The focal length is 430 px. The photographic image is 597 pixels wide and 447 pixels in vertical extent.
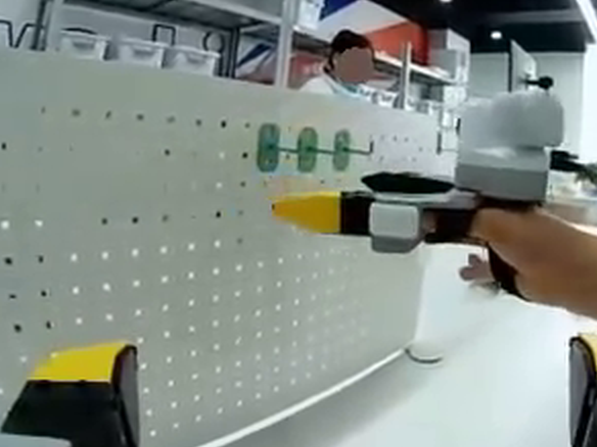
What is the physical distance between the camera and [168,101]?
31.5cm

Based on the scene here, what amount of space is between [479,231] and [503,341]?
0.512 meters

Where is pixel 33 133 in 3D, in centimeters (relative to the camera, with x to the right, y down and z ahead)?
(-18.1, -5.1, 25.0)

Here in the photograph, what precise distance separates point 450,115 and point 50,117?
466.4cm

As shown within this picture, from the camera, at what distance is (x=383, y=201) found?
0.279 m

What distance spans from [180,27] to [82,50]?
1077 mm

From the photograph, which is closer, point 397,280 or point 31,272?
point 31,272

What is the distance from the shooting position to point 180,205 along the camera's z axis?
344 millimetres

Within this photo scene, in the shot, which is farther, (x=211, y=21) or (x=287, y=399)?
(x=211, y=21)

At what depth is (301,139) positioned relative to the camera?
420 millimetres

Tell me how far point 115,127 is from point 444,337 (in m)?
0.629

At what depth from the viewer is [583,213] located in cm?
268.9

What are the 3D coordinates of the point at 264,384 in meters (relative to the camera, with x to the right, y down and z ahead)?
(-0.040, 0.178, 0.453)

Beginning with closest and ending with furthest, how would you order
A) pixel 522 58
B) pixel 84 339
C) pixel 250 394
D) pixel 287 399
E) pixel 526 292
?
1. pixel 526 292
2. pixel 84 339
3. pixel 250 394
4. pixel 287 399
5. pixel 522 58

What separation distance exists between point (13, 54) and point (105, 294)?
187 mm

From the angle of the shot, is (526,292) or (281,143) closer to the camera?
(526,292)

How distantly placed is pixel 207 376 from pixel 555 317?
70.3cm

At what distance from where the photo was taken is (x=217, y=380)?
0.407 meters

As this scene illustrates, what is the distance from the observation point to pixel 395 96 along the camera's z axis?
3765mm

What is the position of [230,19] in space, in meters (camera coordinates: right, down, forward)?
(-0.484, -1.333, 2.623)

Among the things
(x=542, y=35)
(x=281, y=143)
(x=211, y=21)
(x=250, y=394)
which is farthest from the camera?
(x=542, y=35)

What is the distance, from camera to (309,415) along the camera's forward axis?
19.35 inches

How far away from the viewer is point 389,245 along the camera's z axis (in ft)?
0.944
